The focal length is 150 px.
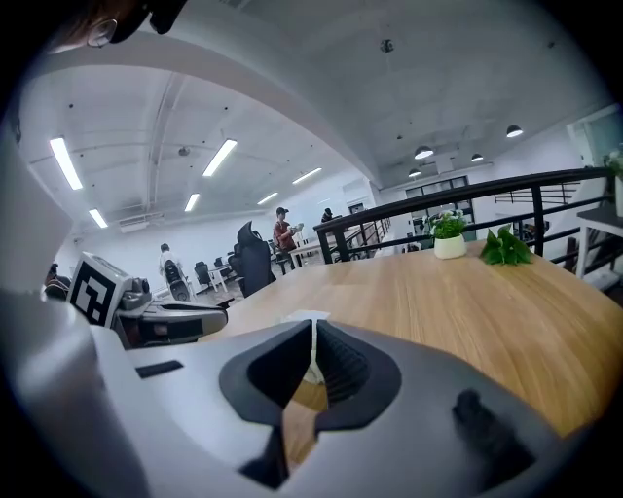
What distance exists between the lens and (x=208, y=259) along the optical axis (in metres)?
4.809

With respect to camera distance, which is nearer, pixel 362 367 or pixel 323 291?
pixel 362 367

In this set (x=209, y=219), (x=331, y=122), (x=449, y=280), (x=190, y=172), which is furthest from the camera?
(x=209, y=219)

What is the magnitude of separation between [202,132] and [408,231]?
7751 millimetres

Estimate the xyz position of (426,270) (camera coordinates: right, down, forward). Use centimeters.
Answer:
(38.7, 7.5, 43.4)

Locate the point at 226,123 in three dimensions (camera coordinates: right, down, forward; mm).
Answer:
(-1822, -2610, 2212)

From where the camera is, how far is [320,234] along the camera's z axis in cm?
114.3

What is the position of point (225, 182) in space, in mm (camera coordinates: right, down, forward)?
(-3121, -2341, 4440)

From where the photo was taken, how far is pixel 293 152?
13.799ft

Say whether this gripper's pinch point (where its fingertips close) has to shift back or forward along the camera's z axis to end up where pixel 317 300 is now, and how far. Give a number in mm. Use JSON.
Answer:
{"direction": "forward", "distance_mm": 386}

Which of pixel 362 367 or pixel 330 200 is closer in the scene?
pixel 362 367

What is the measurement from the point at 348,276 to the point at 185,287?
3.073 metres

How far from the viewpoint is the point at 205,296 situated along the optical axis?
4007mm

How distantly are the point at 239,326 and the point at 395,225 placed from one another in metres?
6.938

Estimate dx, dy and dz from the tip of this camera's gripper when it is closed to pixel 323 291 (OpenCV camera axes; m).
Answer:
(0.042, 0.109, 0.444)

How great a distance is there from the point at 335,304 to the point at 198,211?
635.0 centimetres

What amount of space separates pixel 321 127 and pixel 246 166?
363.3 centimetres

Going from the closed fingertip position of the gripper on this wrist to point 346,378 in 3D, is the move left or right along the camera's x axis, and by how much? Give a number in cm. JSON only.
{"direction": "right", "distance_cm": 2.4}

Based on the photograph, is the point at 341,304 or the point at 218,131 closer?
the point at 341,304

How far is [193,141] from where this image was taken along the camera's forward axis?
2.240 metres

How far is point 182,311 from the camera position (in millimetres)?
132

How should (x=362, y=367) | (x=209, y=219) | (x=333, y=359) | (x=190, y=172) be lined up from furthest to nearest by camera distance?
(x=209, y=219) → (x=190, y=172) → (x=333, y=359) → (x=362, y=367)

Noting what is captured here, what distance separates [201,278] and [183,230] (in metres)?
1.875

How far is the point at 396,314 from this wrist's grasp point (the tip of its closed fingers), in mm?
291

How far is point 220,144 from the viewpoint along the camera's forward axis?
2.742 metres

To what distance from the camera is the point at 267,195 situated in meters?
6.210

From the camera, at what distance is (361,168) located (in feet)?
11.011
